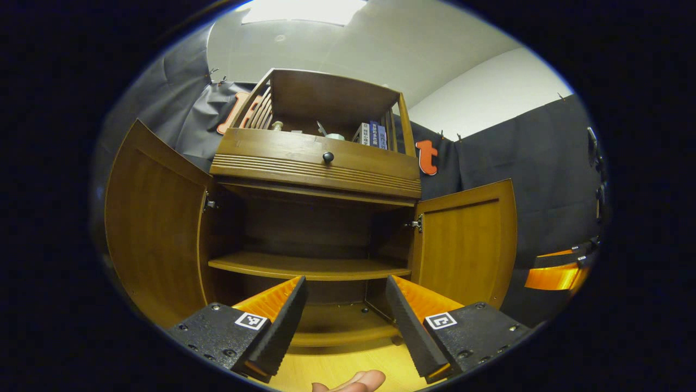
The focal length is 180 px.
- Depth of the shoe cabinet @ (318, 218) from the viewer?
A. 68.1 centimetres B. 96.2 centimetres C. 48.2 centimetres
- A
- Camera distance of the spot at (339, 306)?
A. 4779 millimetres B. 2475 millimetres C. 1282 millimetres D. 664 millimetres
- D
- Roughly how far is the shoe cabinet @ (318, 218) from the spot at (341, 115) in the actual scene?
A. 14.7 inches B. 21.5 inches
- B
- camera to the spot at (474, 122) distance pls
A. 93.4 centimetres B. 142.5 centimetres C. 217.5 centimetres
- A
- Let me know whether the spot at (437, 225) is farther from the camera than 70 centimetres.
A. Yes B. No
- B
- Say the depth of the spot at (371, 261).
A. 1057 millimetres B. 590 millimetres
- B
